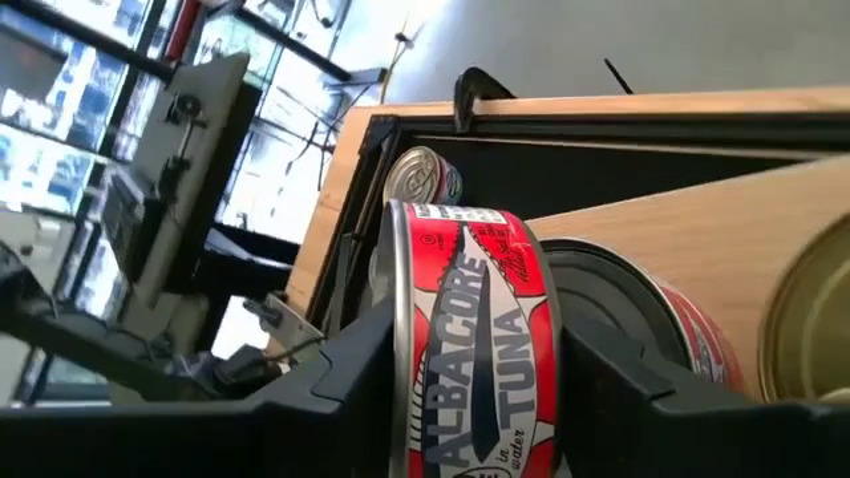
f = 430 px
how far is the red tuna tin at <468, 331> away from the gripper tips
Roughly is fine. Approx. 0.03 meters.
